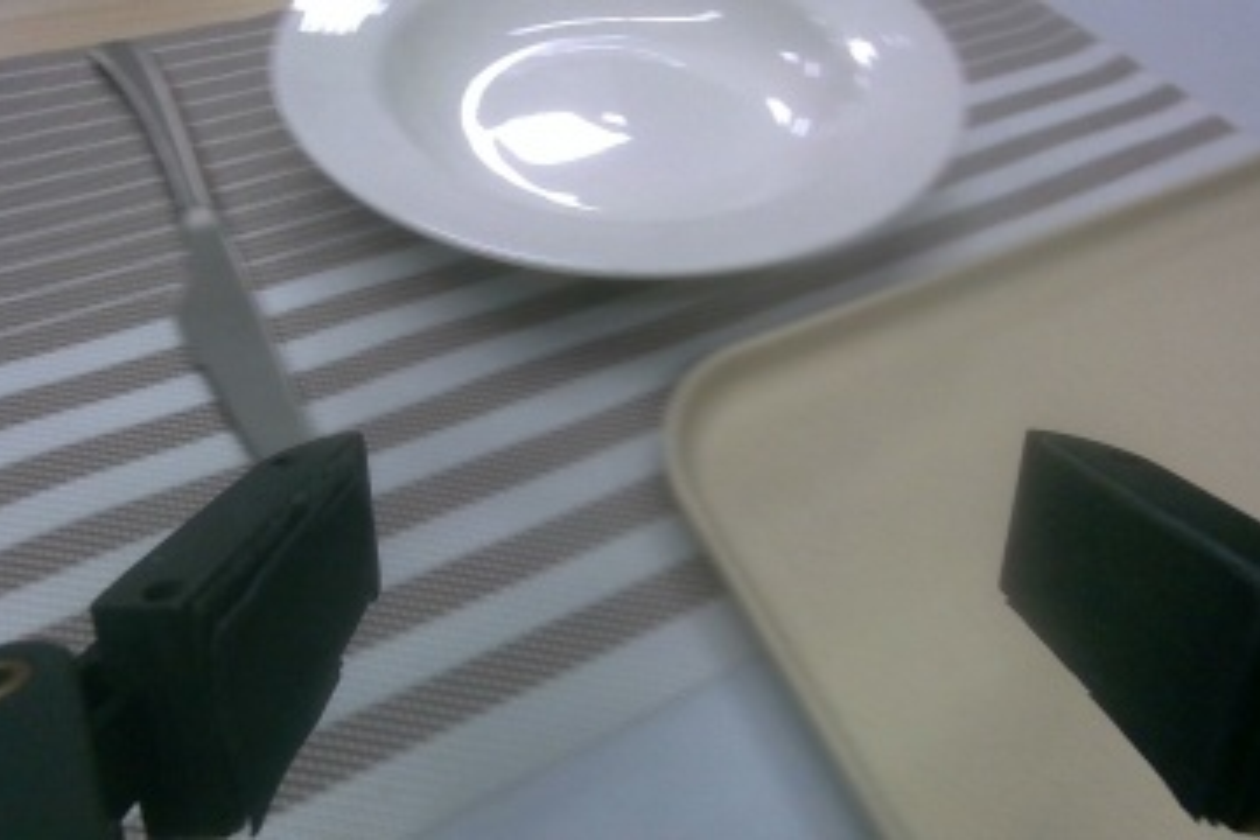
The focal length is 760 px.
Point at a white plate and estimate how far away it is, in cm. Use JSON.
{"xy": [614, 138], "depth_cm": 25.3}
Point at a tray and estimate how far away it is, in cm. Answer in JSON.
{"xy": [1153, 337], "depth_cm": 22.1}
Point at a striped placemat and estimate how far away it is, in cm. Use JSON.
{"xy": [551, 621], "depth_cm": 16.4}
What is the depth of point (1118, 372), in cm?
21.2
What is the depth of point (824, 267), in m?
0.23
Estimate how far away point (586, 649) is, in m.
0.16
